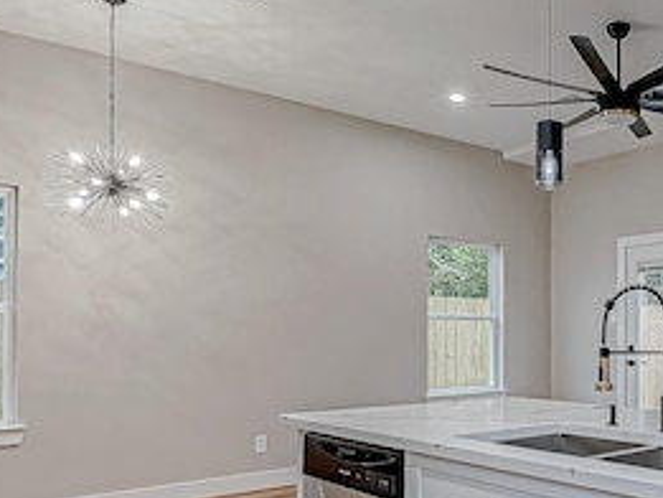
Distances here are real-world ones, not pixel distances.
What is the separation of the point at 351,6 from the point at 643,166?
11.1 ft

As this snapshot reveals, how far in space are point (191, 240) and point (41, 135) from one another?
3.42ft

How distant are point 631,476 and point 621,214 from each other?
18.5 ft

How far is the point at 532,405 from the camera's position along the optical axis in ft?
8.85

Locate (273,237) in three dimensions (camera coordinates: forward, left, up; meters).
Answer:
(5.81, 0.38, 0.07)

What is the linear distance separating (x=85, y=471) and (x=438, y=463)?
369 centimetres

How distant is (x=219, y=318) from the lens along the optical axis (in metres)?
5.56

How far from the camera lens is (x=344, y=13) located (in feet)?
14.3

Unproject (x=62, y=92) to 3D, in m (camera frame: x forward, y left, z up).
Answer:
(5.21, 1.55, 0.92)

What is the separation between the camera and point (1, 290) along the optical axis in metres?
5.02

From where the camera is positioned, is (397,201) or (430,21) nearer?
(430,21)

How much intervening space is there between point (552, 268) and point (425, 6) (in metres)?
3.80

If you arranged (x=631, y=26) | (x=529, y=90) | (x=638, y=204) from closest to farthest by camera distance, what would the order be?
(x=631, y=26)
(x=529, y=90)
(x=638, y=204)

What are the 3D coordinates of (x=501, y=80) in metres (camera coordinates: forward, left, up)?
(5.16, -1.19, 1.16)

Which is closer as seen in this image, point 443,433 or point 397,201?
point 443,433

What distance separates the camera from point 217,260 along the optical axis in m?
5.58

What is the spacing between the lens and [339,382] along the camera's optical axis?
5.98 metres

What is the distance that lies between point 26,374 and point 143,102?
1.87 m

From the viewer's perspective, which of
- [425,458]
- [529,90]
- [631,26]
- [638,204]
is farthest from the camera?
[638,204]

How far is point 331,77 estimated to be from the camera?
5.39 metres

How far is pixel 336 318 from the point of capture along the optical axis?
603 cm

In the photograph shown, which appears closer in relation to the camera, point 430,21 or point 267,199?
point 430,21

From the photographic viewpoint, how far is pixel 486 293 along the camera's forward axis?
22.9ft
